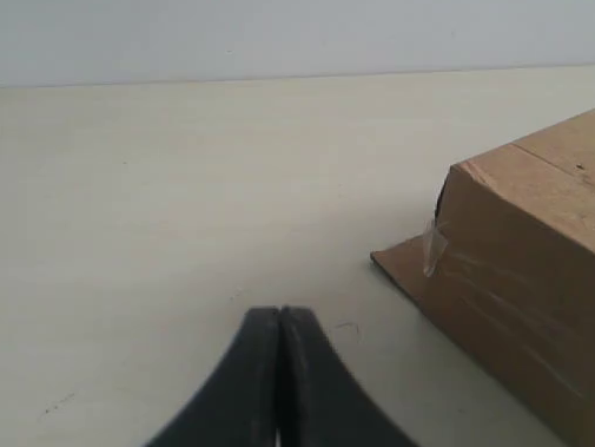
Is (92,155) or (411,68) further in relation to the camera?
(411,68)

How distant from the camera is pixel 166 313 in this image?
37.3 centimetres

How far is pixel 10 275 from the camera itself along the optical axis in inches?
15.81

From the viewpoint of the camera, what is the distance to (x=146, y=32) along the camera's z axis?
0.626 meters

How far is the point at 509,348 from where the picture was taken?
0.313 metres

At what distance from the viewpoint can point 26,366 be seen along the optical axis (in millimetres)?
340

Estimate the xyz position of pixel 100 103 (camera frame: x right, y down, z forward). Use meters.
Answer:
(-0.215, -0.131, 0.623)

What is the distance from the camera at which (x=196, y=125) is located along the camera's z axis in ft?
1.905

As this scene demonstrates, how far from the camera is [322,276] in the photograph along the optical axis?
15.72 inches

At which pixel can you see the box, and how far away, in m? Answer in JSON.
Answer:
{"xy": [564, 304], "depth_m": 0.273}

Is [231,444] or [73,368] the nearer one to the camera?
[231,444]

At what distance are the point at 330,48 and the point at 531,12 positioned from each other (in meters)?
0.225

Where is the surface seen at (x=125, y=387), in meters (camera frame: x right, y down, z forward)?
(-0.096, 0.091, 0.328)

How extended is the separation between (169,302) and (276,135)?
238mm

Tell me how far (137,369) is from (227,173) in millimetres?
214

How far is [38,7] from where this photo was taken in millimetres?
599

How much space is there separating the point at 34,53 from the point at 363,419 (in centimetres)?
66.6

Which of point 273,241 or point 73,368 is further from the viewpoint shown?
point 273,241
